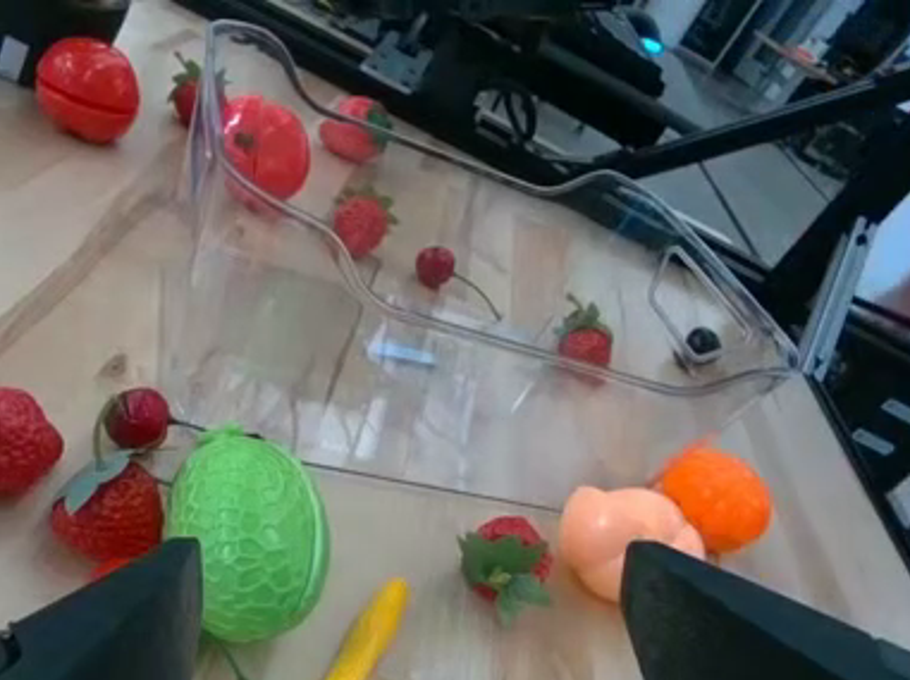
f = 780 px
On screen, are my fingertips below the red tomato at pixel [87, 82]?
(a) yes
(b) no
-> (a) yes
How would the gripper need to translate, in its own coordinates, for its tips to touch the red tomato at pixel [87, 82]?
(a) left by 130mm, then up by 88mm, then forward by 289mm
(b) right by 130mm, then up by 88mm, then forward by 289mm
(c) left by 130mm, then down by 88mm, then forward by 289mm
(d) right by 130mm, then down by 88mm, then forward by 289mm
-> (a) left by 130mm, then up by 88mm, then forward by 289mm
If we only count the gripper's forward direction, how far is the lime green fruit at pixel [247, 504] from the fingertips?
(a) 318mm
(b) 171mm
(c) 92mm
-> (c) 92mm
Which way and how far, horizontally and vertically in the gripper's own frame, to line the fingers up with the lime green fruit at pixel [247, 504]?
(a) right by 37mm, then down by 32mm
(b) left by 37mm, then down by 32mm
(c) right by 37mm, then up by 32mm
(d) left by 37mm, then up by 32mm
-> (b) left by 37mm, then down by 32mm
